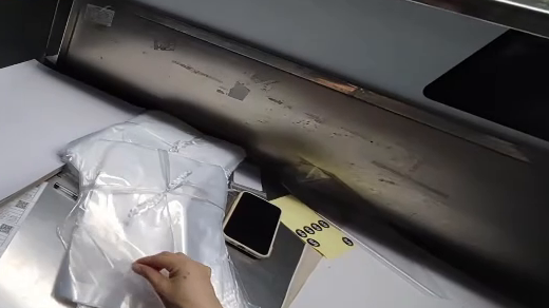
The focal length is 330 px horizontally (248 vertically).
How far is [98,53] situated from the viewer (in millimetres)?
655

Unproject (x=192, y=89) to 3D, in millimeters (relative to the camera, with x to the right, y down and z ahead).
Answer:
(-139, -168, 682)

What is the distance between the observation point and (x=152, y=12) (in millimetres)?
611

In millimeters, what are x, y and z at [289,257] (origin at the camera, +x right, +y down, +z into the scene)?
(18, 203, 593)

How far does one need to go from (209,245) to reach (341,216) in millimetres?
319

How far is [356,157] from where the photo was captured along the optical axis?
2.426 feet

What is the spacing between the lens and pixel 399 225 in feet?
2.597

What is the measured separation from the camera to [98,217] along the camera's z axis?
15.58 inches

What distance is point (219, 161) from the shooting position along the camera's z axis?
0.632 metres

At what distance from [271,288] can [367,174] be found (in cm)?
33.3

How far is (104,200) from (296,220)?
35.5cm

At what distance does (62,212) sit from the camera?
401 millimetres

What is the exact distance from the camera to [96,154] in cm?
46.4

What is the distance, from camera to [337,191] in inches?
30.18

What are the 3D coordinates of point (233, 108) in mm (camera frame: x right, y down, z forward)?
(-67, -115, 705)

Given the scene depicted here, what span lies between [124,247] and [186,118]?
0.428 m

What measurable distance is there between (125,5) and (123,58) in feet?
0.440

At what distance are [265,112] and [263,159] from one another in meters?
0.137
